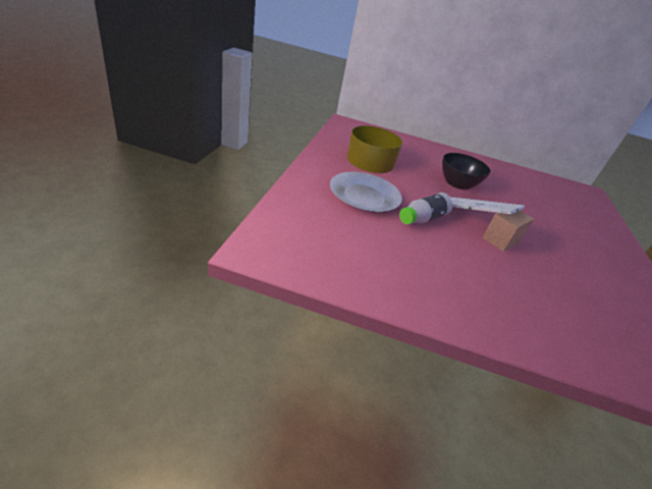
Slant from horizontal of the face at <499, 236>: 90 degrees
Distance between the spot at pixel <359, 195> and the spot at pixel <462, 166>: 318 millimeters
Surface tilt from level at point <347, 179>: 21 degrees
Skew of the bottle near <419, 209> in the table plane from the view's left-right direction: 37 degrees
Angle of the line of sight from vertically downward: 52 degrees
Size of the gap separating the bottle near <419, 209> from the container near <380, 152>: 144 millimeters
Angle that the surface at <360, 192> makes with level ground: 0 degrees
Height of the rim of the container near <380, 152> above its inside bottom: 59 millimeters
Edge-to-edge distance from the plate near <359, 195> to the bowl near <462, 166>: 147 millimeters
